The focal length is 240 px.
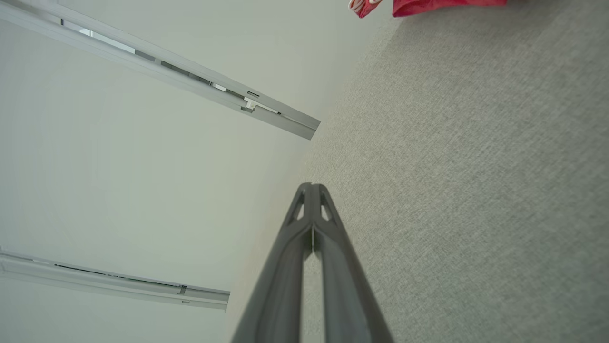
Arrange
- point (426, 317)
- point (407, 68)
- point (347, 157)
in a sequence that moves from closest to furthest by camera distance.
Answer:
point (426, 317)
point (407, 68)
point (347, 157)

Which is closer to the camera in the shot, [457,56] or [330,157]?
[457,56]

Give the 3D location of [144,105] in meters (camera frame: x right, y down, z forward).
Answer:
(-0.363, -0.147, 0.530)

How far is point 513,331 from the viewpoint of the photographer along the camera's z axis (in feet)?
0.348

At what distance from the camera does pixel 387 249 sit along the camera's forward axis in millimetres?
185

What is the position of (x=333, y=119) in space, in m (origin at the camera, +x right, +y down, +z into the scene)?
(0.048, -0.079, 0.366)

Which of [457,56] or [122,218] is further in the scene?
[122,218]

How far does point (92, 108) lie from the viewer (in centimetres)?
50.7

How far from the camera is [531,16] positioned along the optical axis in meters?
0.136

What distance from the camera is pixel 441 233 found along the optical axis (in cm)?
15.0

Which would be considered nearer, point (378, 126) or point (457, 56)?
point (457, 56)

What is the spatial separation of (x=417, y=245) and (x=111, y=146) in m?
0.677

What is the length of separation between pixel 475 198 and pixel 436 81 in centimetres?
10.5

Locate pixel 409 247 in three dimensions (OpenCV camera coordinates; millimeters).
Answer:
(77, 56, 167)

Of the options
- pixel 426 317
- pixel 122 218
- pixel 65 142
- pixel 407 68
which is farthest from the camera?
pixel 122 218

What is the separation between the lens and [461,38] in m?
0.182

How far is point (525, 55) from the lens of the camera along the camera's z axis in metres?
0.134

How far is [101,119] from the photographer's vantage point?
0.521 meters

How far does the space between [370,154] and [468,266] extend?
0.437 ft

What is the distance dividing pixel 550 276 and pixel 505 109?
92mm

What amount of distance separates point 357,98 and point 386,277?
0.222 meters

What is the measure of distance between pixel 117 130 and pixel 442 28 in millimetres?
654

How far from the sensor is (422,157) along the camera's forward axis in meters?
0.181
